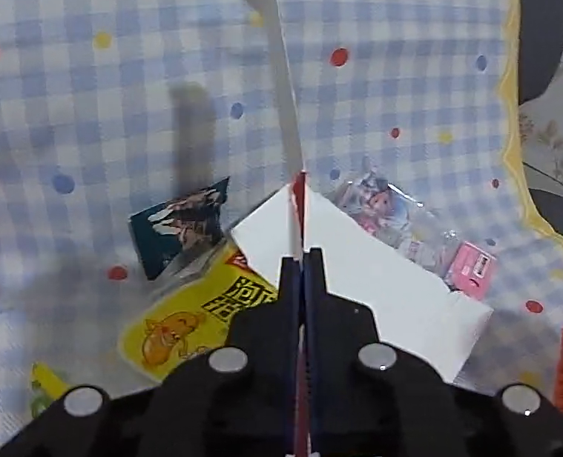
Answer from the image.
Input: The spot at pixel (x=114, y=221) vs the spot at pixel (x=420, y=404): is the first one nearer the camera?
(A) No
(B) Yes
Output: A
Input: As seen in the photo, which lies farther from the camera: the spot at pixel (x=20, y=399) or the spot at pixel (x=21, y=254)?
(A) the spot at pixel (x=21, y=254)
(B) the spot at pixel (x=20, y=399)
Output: A
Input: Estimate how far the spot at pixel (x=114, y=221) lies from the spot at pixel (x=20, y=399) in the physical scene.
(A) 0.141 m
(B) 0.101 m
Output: A
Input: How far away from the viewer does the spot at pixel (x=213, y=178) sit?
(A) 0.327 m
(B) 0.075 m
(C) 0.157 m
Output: A
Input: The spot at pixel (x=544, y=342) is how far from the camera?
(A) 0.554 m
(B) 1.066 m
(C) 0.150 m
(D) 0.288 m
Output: D
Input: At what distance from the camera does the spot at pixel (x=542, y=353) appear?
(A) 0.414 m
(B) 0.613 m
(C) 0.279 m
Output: C
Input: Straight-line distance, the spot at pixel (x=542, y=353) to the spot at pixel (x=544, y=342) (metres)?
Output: 0.012 m.
